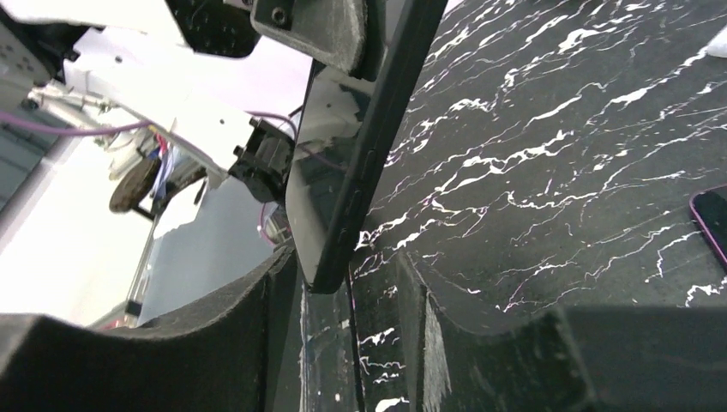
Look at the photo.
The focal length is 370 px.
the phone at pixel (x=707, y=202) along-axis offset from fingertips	89 millimetres.
